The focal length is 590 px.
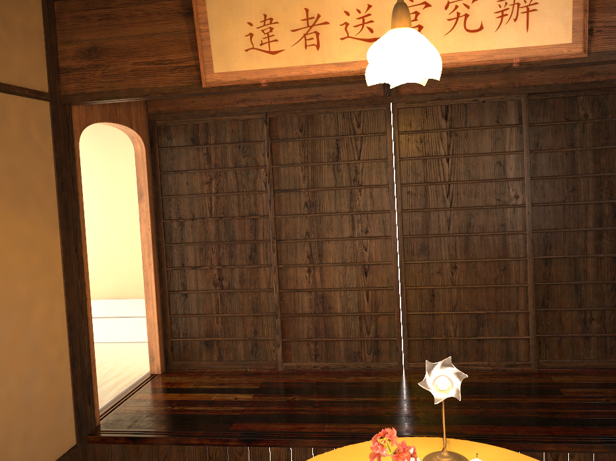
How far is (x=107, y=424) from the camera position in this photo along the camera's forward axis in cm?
379

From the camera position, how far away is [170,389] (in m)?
4.36

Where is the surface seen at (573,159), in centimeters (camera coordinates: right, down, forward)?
(190, -50, 414)

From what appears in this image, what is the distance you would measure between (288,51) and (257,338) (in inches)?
93.8

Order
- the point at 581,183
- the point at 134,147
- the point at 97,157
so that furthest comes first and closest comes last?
the point at 97,157
the point at 134,147
the point at 581,183

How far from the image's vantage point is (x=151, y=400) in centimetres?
416

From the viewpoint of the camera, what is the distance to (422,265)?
436cm

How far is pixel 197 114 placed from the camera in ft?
14.8

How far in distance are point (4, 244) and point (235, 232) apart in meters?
1.91

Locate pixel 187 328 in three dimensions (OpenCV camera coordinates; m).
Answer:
(-0.96, 0.78, 4.78)

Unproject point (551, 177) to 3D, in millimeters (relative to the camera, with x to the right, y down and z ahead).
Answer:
(1744, -382, 4169)

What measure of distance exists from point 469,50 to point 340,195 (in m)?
1.67

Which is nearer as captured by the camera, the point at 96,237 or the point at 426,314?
the point at 426,314

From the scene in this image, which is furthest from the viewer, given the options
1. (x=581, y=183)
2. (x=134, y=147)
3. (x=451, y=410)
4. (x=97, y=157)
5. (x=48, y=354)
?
(x=97, y=157)

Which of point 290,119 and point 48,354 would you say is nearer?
point 48,354

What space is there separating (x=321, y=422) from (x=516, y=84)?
8.68ft

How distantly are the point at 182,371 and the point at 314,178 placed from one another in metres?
1.87

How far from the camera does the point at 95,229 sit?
312 inches

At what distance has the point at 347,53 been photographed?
3.11 metres

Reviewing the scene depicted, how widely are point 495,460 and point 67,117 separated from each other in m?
2.95

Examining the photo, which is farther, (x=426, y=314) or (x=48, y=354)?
(x=426, y=314)

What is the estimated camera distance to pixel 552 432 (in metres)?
3.29

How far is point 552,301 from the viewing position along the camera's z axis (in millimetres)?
4269
